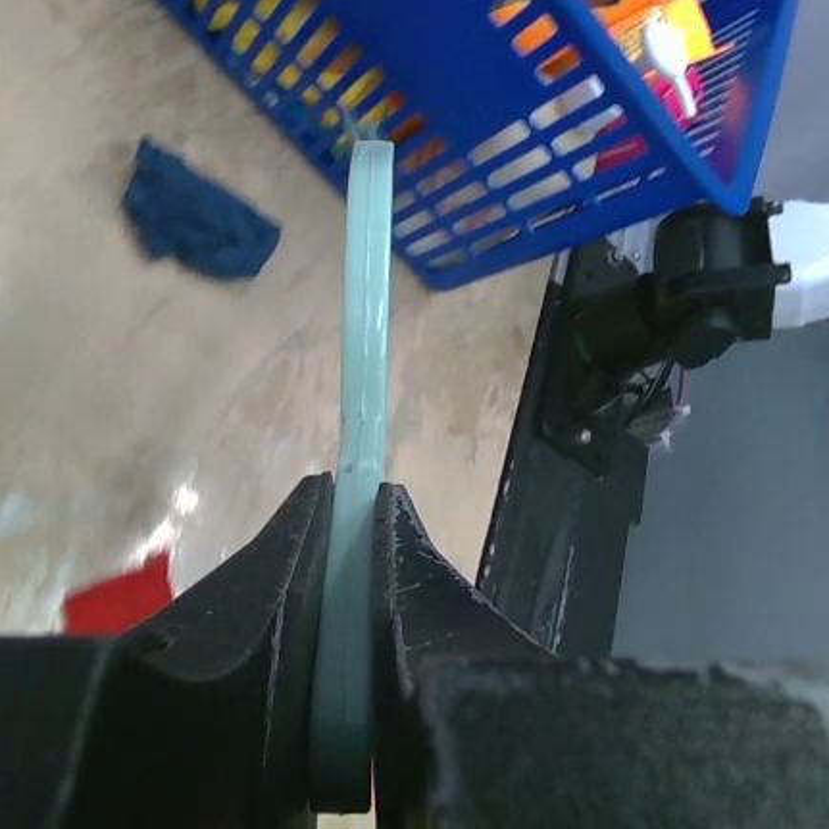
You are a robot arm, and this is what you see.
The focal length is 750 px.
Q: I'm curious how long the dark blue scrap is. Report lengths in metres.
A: 0.076 m
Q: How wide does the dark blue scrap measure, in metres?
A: 0.044 m
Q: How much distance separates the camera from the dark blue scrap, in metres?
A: 0.371 m
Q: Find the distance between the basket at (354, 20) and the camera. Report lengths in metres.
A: 0.359 m
